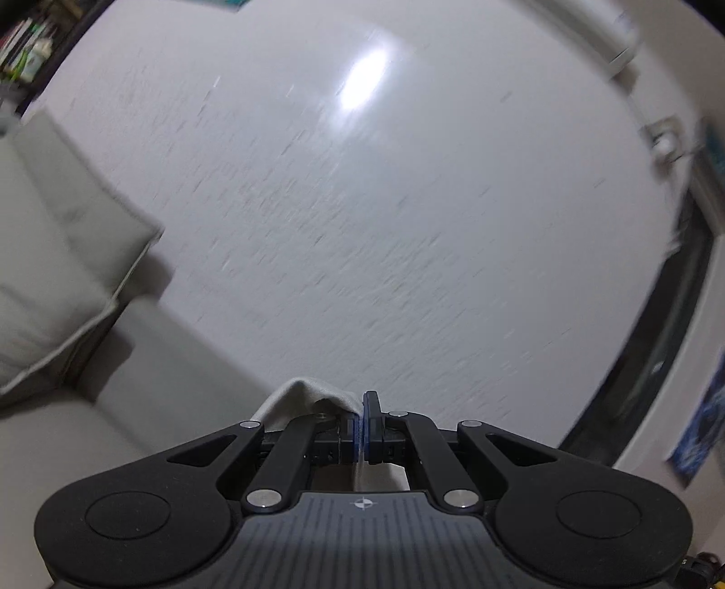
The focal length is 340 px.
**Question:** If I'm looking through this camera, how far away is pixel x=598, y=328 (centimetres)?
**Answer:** Estimated at 86.4 cm.

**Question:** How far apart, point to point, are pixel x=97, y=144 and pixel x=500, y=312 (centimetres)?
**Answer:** Roughly 134.4 cm in a straight line.

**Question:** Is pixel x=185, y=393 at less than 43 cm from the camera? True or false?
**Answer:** False.

